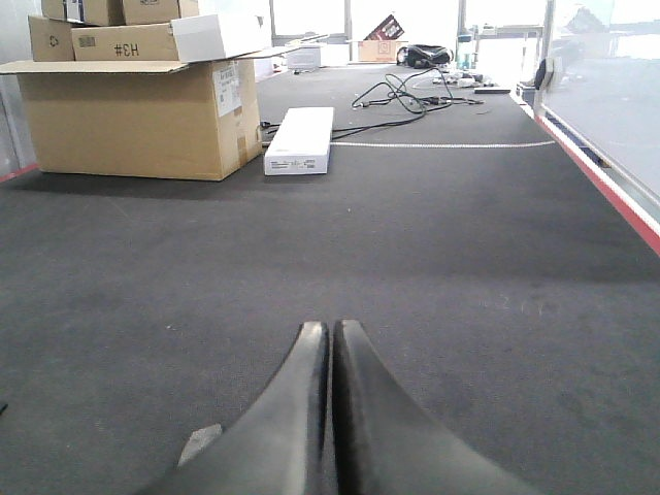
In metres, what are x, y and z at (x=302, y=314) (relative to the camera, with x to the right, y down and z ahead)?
(-0.033, 0.098, 0.609)

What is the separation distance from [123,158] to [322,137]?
45.7 centimetres

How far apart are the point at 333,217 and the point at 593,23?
33.63 inches

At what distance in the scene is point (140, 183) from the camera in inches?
44.01

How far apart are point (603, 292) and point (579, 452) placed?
284 mm

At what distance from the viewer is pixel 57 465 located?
41.8 cm

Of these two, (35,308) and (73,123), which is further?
(73,123)

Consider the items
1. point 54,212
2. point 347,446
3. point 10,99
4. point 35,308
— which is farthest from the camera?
point 10,99

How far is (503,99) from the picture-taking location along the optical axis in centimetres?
195.2

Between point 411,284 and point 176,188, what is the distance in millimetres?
610

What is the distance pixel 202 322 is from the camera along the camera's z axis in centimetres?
60.2

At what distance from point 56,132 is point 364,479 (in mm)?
1268

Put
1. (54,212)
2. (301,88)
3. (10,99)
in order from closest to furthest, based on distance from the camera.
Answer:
(54,212)
(10,99)
(301,88)

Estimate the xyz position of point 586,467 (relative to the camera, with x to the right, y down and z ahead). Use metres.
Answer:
(0.198, 0.183, 0.399)

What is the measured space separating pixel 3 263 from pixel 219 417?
0.510m

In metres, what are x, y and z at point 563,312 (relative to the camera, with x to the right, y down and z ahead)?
(0.271, 0.094, 0.598)

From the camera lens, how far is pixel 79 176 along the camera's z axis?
117.5 centimetres

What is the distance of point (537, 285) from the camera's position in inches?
25.95

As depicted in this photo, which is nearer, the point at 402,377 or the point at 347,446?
the point at 347,446

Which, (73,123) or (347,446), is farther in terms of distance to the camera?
(73,123)

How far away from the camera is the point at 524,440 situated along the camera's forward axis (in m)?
0.424

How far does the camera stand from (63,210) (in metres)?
0.970

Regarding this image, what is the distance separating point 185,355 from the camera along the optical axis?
1.789 ft
